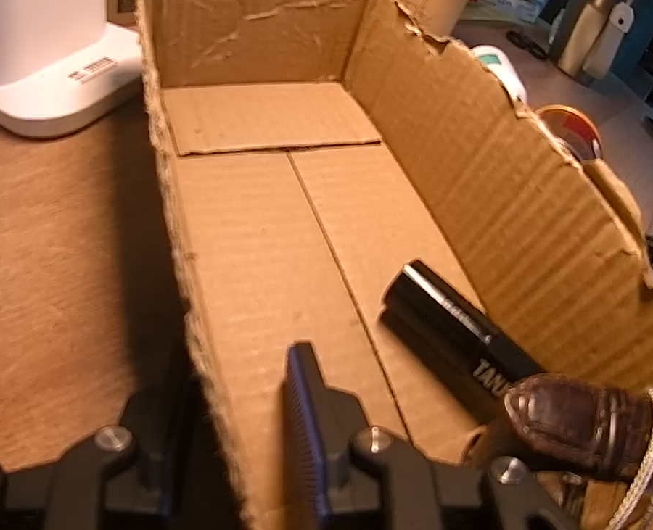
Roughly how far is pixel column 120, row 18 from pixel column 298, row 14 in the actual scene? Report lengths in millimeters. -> ~131 millimeters
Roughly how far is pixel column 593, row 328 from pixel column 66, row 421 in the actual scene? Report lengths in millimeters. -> ~165 millimeters
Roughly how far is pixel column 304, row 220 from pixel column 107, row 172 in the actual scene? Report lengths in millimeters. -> ~82 millimeters
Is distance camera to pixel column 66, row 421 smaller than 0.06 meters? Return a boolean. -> false
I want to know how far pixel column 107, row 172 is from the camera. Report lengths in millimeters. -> ~161 millimeters
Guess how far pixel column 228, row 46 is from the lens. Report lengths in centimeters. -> ~19.8 centimeters
